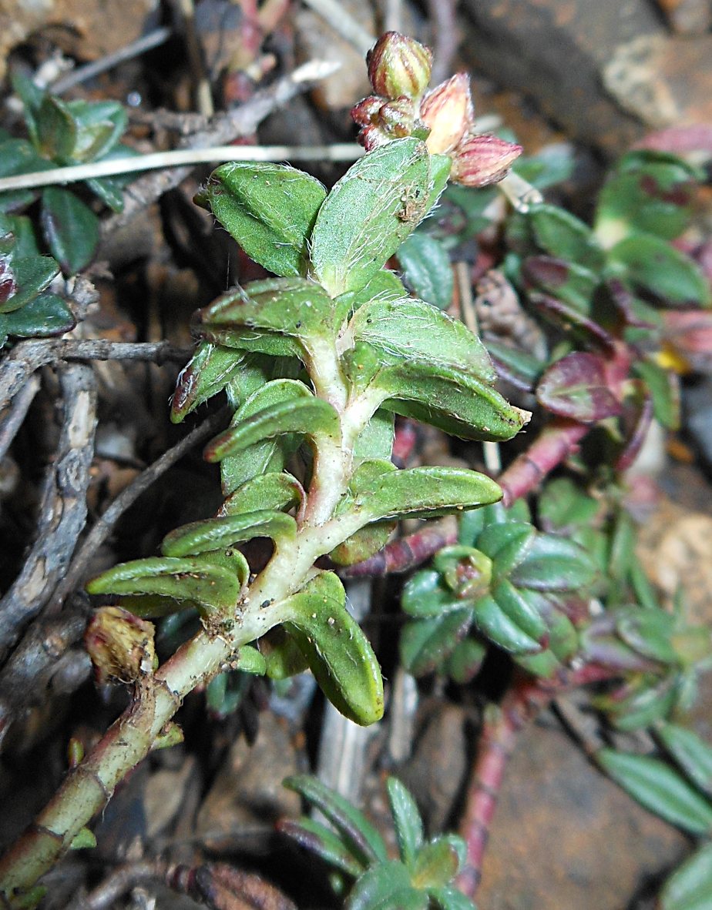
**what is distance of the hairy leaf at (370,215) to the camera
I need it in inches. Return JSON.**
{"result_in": 2.7}

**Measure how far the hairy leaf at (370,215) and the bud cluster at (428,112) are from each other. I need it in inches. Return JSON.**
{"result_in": 0.5}

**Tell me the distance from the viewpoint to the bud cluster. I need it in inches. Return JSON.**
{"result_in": 3.0}

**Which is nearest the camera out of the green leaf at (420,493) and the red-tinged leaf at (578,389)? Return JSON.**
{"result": "green leaf"}

